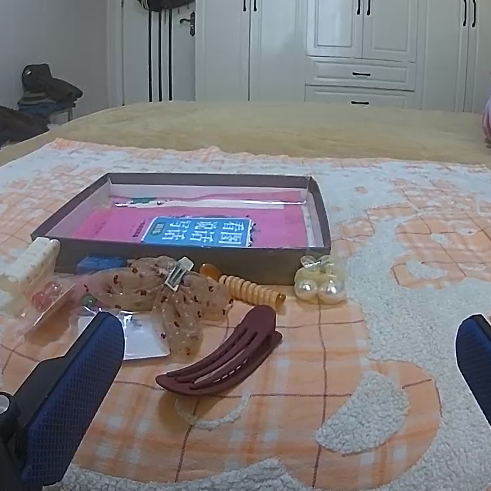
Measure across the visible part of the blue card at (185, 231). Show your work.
Real size ~ 12.6 cm
Edges: (146, 231), (251, 232)
Apparent size = sqrt((251 - 146)**2 + (232 - 231)**2) = 105 px
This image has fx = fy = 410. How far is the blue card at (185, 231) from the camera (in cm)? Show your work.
Distance from the camera = focal length * real size / apparent size = 410 * 12.6 / 105 = 49.2 cm
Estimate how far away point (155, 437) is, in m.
0.200
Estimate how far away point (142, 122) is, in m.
1.290
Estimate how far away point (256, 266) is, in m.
0.369
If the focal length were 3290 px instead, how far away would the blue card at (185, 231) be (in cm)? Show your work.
Distance from the camera = focal length * real size / apparent size = 3290 * 12.6 / 105 = 394.8 cm
